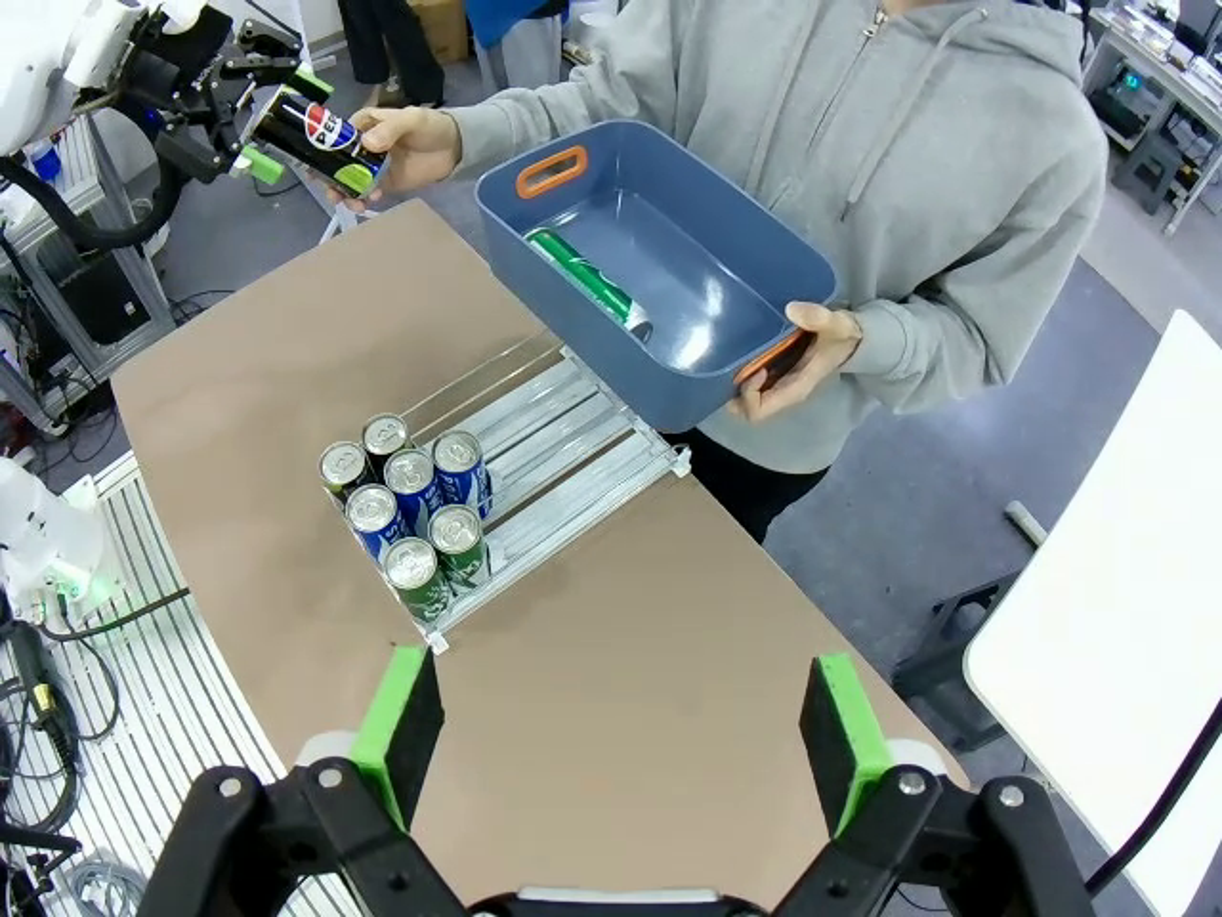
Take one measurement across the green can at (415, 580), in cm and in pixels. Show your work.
True size: about 4.6 cm
Edges: (397, 593), (437, 566)
Size in pixels = sqrt((437 - 397)^2 + (593 - 566)^2) = 48 px
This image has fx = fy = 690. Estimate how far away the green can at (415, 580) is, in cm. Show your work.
Distance from the camera = focal length * true size / size in pixels = 690 * 4.6 / 48 = 66.1 cm
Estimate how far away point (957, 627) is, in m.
1.674
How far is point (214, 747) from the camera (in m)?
0.766
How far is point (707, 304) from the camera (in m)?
0.633
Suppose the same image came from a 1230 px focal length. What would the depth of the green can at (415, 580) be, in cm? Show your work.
Distance from the camera = focal length * true size / size in pixels = 1230 * 4.6 / 48 = 117.9 cm
